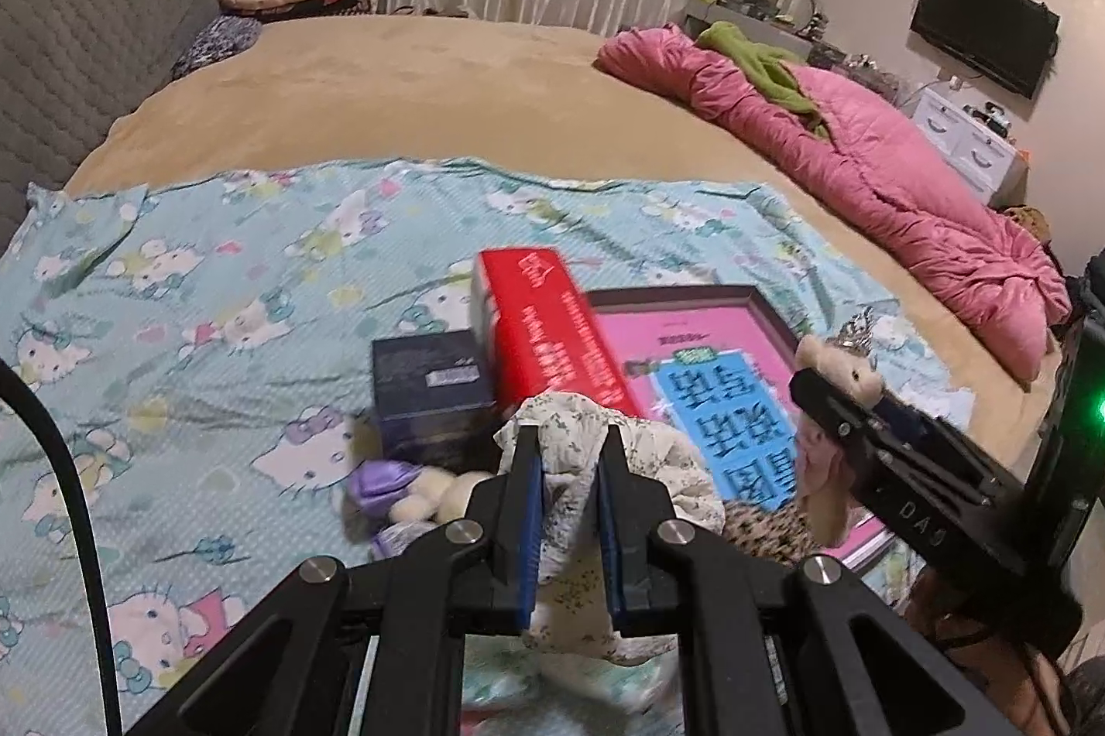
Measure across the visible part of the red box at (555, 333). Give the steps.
Actual size ≈ 7.8 cm
Edges: (484, 359), (596, 320)
Size in pixels = √((596 − 484)² + (359 − 320)²) = 119 px
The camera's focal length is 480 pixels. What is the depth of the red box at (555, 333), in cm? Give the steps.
Depth = focal length × actual size ÷ size in pixels = 480 × 7.8 ÷ 119 = 31.5 cm
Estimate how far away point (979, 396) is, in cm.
49.2
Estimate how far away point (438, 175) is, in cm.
57.5
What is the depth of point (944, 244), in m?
0.672
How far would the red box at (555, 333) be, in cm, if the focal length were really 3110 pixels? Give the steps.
Depth = focal length × actual size ÷ size in pixels = 3110 × 7.8 ÷ 119 = 203.8 cm
